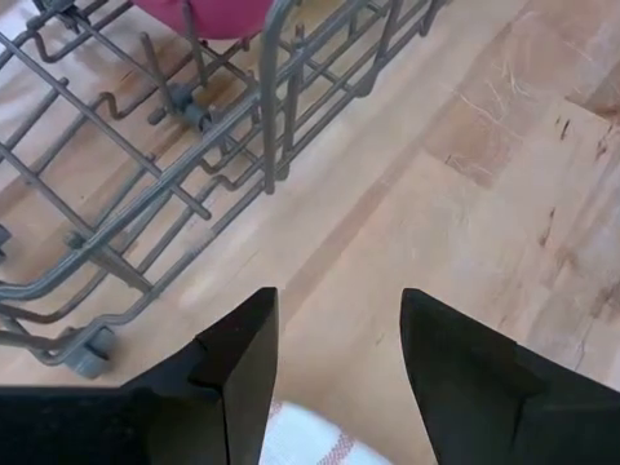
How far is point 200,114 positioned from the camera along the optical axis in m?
0.232

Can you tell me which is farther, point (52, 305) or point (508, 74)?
point (508, 74)

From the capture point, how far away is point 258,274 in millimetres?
214

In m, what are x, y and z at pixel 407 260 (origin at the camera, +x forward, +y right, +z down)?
(0.221, 0.050, 0.014)

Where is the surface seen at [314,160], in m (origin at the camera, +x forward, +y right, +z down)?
(0.240, 0.002, -0.041)

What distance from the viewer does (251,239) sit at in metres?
0.221

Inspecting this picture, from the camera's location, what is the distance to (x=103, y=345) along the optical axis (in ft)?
0.642

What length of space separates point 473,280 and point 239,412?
0.177m

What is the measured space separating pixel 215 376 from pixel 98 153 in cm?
21.6

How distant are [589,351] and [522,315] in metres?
0.034

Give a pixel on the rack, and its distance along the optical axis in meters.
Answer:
(66, 194), 0.226 meters

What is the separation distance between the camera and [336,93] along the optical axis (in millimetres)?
256

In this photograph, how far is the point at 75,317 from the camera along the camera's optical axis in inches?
7.93

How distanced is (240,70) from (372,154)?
0.095 metres

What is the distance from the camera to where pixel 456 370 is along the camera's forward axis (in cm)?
7.3

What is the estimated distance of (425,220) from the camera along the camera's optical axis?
0.230m

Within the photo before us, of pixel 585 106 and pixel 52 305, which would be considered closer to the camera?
pixel 52 305

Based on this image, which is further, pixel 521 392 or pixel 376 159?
pixel 376 159
